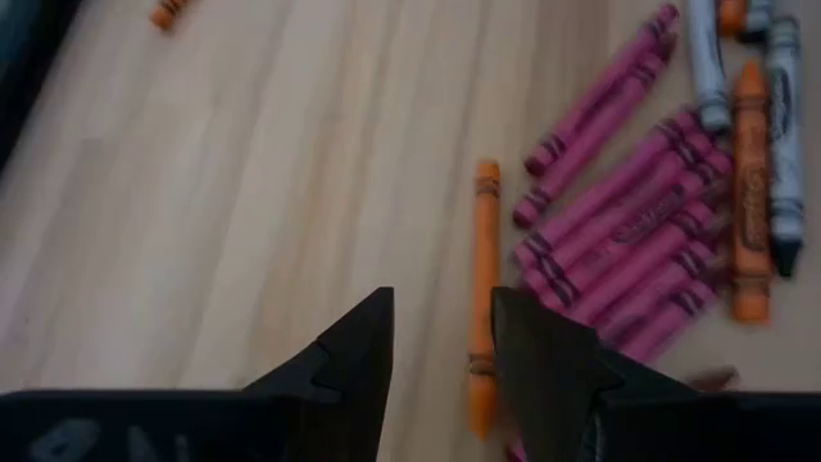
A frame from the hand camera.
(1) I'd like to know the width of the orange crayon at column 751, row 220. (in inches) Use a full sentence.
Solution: The true width of the orange crayon at column 751, row 220 is 0.4 inches.
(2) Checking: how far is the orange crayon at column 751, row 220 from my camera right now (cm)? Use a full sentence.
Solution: In camera coordinates, the orange crayon at column 751, row 220 has a depth of 12.7 centimetres.
